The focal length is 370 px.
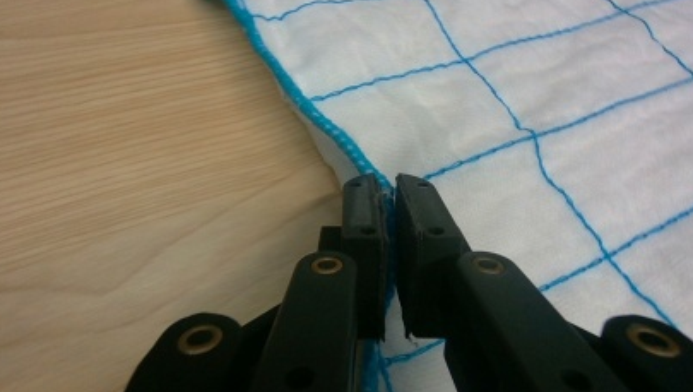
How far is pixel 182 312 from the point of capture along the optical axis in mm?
98

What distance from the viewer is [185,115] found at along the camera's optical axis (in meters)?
0.127

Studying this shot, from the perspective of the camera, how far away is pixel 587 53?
0.162 metres

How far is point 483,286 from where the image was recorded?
0.211ft

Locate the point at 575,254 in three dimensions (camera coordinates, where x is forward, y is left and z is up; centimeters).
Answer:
(11.6, -7.3, -1.8)

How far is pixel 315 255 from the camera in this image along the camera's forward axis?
0.073 m

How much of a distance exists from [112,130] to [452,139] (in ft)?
0.379

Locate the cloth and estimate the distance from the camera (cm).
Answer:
(543, 100), 14.6 cm

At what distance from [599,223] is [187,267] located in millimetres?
130

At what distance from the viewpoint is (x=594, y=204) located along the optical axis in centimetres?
12.5

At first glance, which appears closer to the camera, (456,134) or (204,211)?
(204,211)

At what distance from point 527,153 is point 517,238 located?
3.5 centimetres

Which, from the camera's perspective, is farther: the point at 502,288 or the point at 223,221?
the point at 223,221

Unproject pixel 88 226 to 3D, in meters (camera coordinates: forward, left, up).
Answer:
(0.106, 0.074, -0.009)

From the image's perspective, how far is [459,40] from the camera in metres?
0.159

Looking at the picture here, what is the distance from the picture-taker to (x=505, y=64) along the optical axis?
0.506 ft

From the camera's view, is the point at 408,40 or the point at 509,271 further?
the point at 408,40

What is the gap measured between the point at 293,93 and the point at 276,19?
0.044 metres
